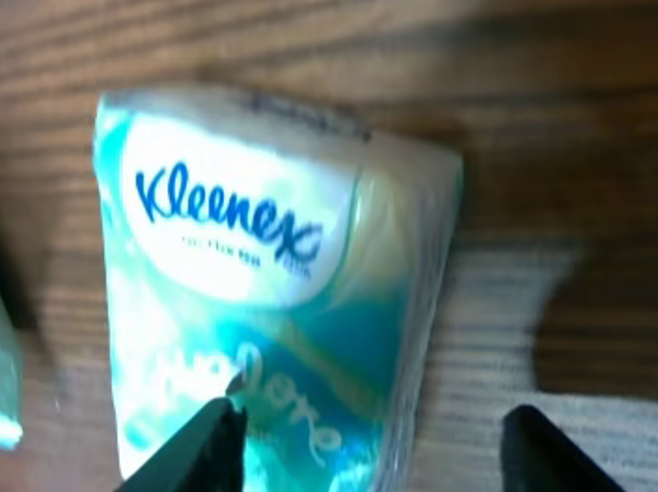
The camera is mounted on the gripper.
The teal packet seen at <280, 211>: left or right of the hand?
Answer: left
